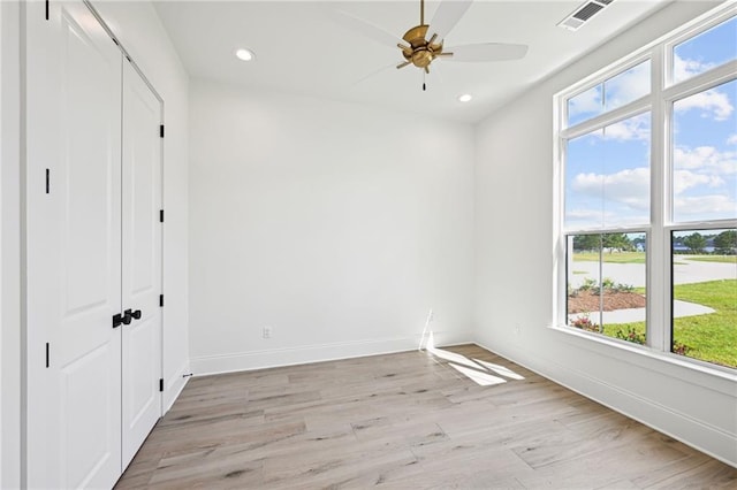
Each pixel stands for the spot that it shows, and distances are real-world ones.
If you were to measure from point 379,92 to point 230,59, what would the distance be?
4.99 ft

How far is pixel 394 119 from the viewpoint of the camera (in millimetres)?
3816

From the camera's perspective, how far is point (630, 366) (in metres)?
2.36

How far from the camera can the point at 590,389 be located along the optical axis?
2.65 metres

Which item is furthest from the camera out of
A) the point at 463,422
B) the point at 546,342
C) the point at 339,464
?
the point at 546,342

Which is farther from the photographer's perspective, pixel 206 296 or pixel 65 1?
pixel 206 296

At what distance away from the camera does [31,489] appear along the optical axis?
1068 millimetres

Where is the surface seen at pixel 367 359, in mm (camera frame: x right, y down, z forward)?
(-7, 1361, 3559)

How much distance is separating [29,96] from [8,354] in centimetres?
89

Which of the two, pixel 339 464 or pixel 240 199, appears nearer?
pixel 339 464

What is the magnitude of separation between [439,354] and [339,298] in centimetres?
143

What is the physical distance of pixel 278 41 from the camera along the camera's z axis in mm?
2551

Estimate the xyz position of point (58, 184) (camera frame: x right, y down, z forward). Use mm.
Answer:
(-1282, -250, 1237)

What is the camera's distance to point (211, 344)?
3123 millimetres

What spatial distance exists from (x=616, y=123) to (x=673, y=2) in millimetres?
819

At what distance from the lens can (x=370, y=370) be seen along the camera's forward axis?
3.24 meters

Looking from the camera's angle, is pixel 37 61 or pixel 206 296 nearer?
pixel 37 61

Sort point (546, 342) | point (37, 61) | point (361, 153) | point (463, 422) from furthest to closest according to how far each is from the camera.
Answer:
point (361, 153) → point (546, 342) → point (463, 422) → point (37, 61)

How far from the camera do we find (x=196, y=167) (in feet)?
10.1

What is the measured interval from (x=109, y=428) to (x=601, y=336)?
3.65 meters

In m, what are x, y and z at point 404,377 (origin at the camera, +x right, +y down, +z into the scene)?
(0.37, 1.36, 3.07)

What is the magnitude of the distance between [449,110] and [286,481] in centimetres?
402

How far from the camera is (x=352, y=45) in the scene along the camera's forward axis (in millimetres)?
2586
